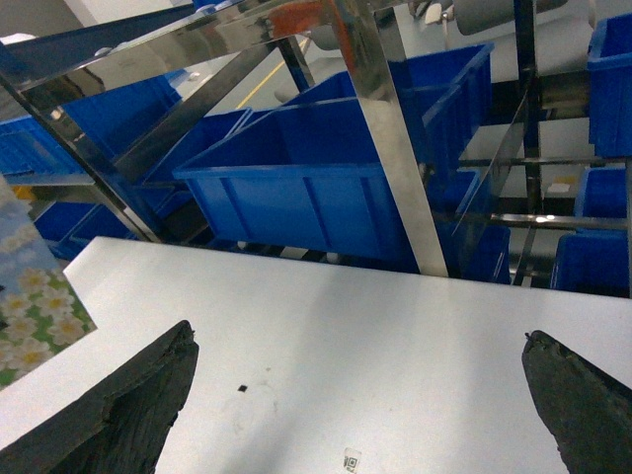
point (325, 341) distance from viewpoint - 19.6 inches
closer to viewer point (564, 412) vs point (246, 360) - point (564, 412)
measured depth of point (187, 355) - 3.7 inches
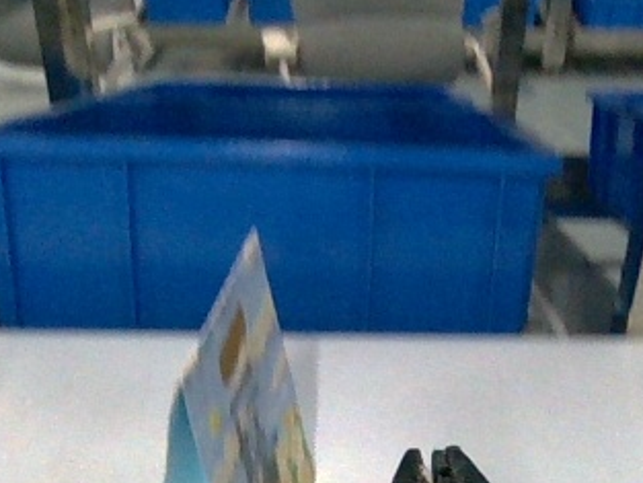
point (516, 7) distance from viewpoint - 46.0 inches
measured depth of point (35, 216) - 26.1 inches
